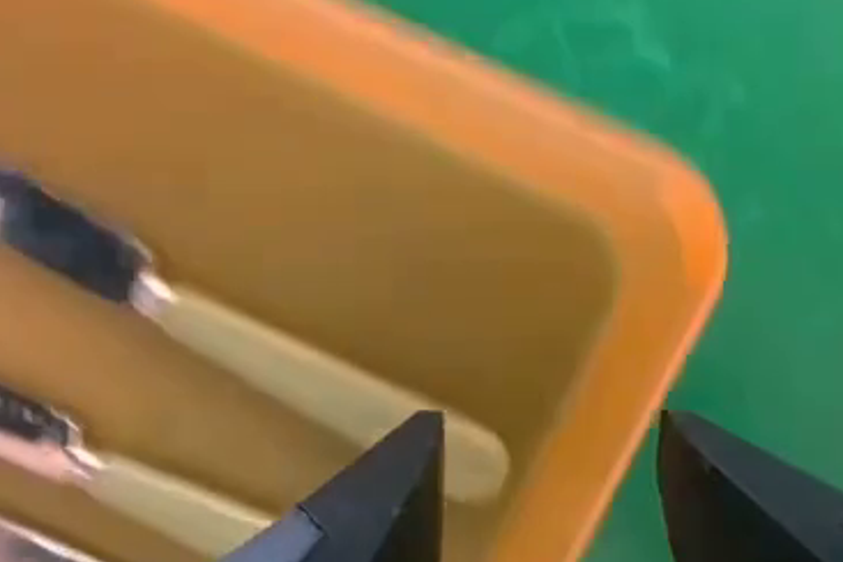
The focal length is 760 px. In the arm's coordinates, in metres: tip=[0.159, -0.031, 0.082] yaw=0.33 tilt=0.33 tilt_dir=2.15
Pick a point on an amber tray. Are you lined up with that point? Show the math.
Amber tray: pixel (652, 236)
Where the gripper would land: (568, 386)
Gap right in the image ≈ 0.021 m
Gap up in the image ≈ 0.039 m
Image right, in the arm's axes = (cos(yaw), sin(yaw)) = (cos(0.33), sin(0.33)) = (0.946, 0.324)
Image up, in the arm's axes = (-sin(yaw), cos(yaw)) = (-0.324, 0.946)
Move = gap right · image right + gap up · image up = 0.021 · (0.946, 0.324) + 0.039 · (-0.324, 0.946) = (0.007, 0.044) m
Target = tip + move = (0.159, -0.031) + (0.007, 0.044) = (0.166, 0.013) m
Length of the move = √(0.007² + 0.044²) = 0.045 m
Lined up (within 0.02 m)? 0.045 ≥ 0.02, so no
